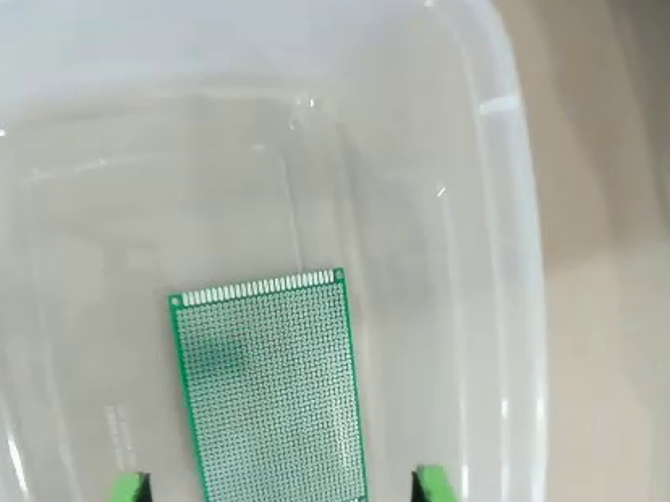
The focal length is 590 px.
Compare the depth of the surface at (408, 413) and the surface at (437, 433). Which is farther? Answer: the surface at (408, 413)
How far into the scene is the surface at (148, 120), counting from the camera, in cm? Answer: roughly 23.0 centimeters
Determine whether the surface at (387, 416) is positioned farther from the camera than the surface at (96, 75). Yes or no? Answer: yes
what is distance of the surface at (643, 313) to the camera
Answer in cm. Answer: roughly 34.5 centimeters
